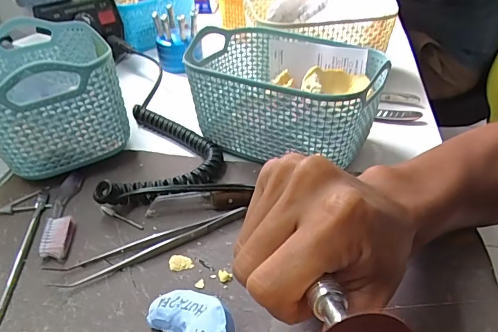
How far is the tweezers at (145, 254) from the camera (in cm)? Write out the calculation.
Edge pixels: (49, 285), (244, 216)
Real span across the view ≈ 15.0 cm
Span in pixels = √((244 − 49)² + (285 − 216)²) = 207 px
Focal length ≈ 420 px
Depth = focal length × real span ÷ span in pixels = 420 × 15.0 ÷ 207 = 30.4 cm
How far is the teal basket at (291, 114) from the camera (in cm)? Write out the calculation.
Edge pixels: (183, 61), (380, 101)
Real span across the view ≈ 18.9 cm
Span in pixels = √((380 − 183)² + (101 − 61)²) = 201 px
Depth = focal length × real span ÷ span in pixels = 420 × 18.9 ÷ 201 = 39.5 cm
